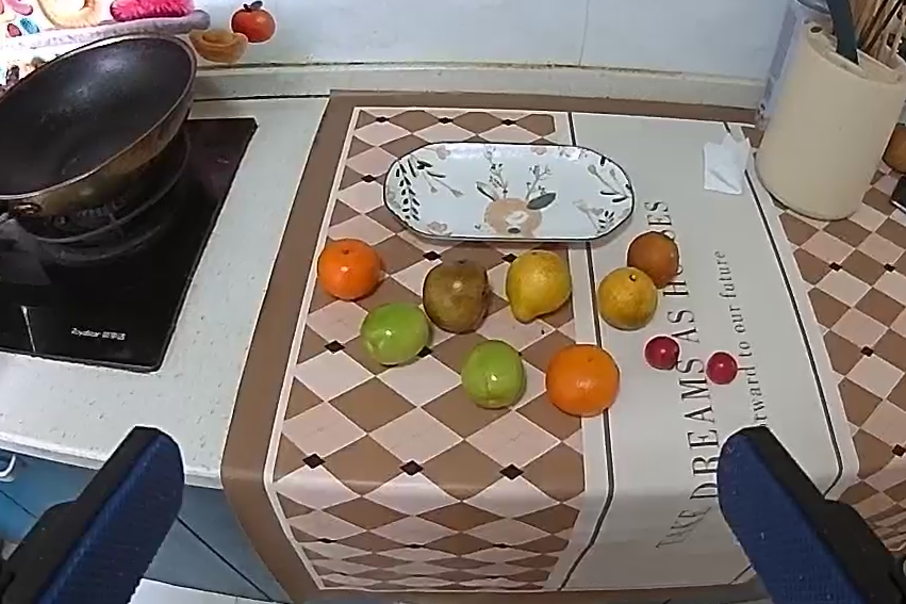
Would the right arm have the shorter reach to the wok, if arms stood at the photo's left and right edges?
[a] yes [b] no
[b] no
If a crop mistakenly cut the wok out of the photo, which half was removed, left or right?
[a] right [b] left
[b] left
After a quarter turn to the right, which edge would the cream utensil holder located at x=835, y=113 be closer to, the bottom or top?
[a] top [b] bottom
[b] bottom
